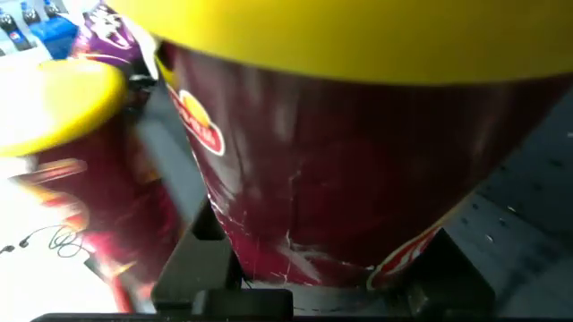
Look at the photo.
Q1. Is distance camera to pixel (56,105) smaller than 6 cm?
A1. no

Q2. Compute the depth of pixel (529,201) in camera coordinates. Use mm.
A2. 256 mm

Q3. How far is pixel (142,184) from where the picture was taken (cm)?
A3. 17.2 cm

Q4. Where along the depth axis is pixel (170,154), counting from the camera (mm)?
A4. 431 mm

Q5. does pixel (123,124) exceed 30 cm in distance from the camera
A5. no

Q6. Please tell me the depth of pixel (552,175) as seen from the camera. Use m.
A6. 0.232 m

